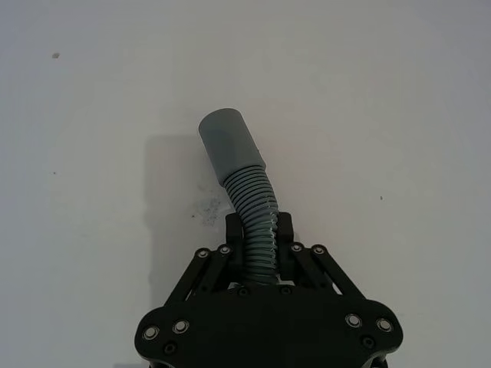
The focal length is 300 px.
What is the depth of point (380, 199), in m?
0.187
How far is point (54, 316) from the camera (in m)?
0.153
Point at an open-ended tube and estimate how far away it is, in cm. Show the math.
Position in the image: (231, 141)
Edges: (231, 201), (272, 188)
Size in pixels = √((272 - 231)² + (201 - 188)²) = 43 px
True size ≈ 2.4 cm
Distance = focal length · true size / size in pixels = 300 · 2.4 / 43 = 16.7 cm
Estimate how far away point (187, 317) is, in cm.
10.5
